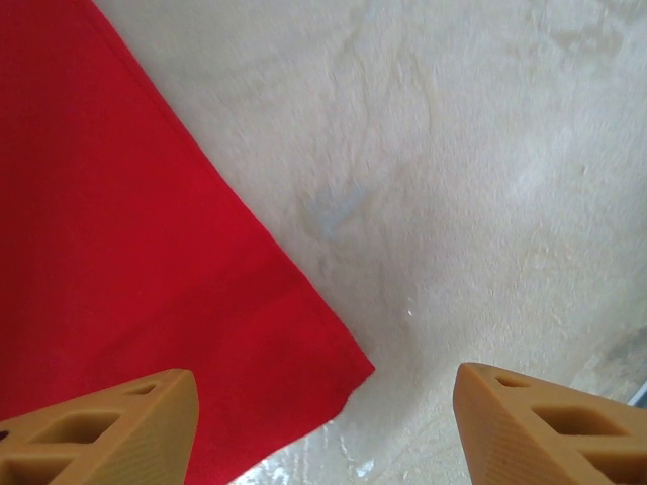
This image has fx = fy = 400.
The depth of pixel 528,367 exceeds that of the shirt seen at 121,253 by 0.02 m.
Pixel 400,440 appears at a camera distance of 0.12 m.
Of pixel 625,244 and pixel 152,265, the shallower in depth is pixel 152,265.
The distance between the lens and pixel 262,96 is 0.12 m.
